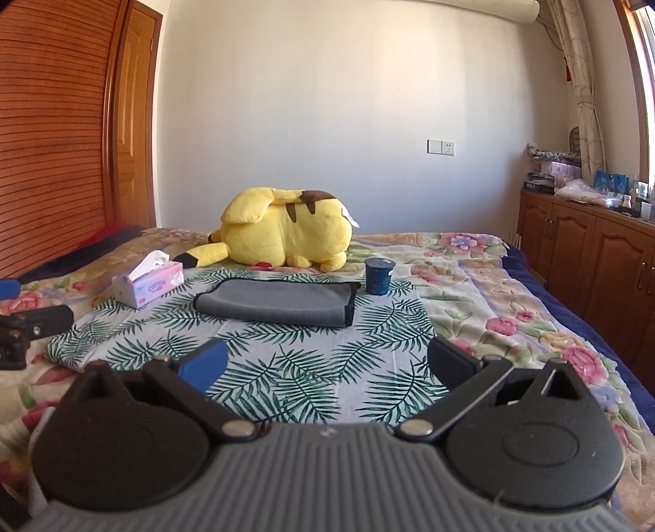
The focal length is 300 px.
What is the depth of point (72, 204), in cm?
72.8
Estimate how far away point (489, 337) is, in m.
0.501
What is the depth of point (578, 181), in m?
1.182
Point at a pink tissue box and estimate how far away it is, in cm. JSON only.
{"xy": [137, 292], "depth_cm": 51.9}
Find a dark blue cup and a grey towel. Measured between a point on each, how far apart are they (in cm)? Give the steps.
Dark blue cup: pixel (378, 268), depth ~ 62.1 cm
Grey towel: pixel (249, 300), depth ~ 56.5 cm
Offset across the image ~ 26.2 cm
Depth offset = 62.1 - 56.5 = 5.6 cm
Total distance = sqrt(offset across the image**2 + depth offset**2) = sqrt(26.2**2 + 5.6**2) = 26.8 cm
